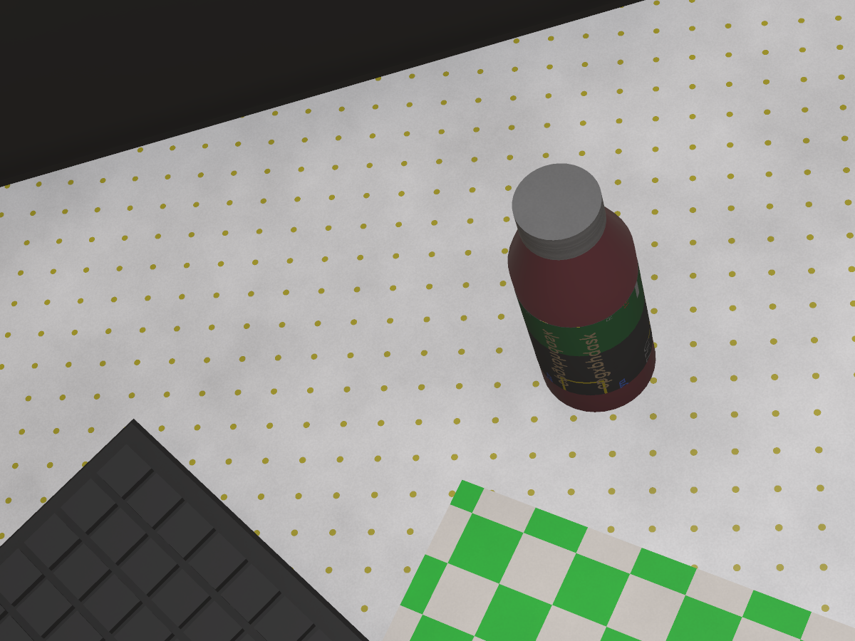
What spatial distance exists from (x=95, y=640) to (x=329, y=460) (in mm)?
112

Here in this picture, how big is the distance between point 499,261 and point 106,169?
188mm

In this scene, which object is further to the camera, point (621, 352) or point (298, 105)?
point (298, 105)

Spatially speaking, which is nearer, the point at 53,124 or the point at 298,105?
the point at 53,124

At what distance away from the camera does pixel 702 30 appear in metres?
0.737

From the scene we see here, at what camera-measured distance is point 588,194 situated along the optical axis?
0.572m

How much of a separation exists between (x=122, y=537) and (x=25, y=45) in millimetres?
187

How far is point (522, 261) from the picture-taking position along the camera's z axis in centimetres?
59.1

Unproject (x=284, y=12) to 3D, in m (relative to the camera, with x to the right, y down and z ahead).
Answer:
(-0.054, -0.117, 0.660)

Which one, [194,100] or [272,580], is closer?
[272,580]

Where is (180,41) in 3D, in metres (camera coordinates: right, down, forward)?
(-0.094, -0.107, 0.662)

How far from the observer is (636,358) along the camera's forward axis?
2.098 feet

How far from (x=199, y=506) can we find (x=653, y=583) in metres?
0.175

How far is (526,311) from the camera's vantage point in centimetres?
61.1

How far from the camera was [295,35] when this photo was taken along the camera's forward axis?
27.05 inches

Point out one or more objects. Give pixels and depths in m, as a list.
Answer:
- bottle (580, 290): 0.587 m

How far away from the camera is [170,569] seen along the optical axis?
2.126 ft

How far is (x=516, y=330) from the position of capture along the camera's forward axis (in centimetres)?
68.7
